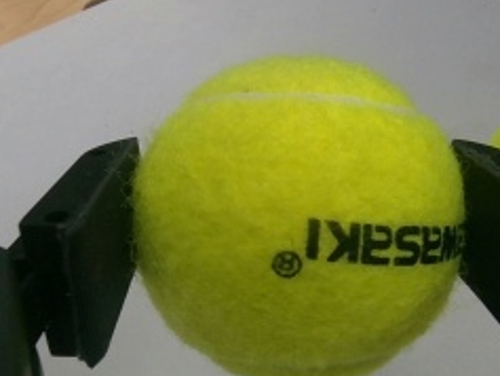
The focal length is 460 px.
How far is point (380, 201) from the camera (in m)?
0.08
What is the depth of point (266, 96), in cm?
8.6
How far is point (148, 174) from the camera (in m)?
0.09
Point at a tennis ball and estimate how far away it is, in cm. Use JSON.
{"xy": [298, 182], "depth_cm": 8.0}
